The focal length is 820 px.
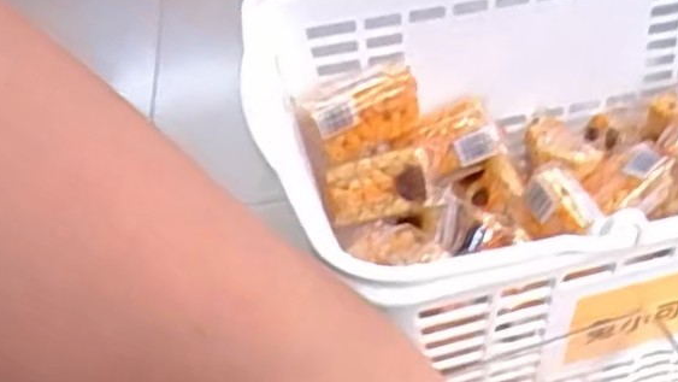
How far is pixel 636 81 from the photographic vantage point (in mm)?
656

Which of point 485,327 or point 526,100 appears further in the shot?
point 526,100

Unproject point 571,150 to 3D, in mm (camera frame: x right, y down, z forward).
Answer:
(172, -31, 590)

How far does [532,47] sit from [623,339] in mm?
266

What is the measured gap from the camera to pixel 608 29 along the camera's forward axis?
632 millimetres

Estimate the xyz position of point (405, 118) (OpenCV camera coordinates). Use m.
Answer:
(0.049, -0.053, 0.604)

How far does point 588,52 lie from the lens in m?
0.639

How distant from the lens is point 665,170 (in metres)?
0.551

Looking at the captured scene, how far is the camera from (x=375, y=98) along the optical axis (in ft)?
1.919

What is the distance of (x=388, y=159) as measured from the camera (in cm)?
59.0

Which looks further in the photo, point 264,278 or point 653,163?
point 653,163

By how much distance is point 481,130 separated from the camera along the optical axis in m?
0.604

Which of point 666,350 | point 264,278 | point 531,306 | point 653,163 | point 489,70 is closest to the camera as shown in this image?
point 264,278

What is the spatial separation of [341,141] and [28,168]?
440 millimetres

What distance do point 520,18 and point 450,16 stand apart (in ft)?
0.182

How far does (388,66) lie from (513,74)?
0.340 ft

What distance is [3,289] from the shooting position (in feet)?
0.521

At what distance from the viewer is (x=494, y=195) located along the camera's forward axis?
0.624m

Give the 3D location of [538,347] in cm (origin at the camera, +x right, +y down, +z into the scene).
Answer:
(10.9, 8.5, 43.0)

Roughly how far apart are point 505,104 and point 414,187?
0.126m

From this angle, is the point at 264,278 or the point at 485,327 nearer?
the point at 264,278

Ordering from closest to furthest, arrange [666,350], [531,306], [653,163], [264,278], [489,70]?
[264,278] < [531,306] < [666,350] < [653,163] < [489,70]

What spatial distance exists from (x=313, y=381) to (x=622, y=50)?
1.775ft
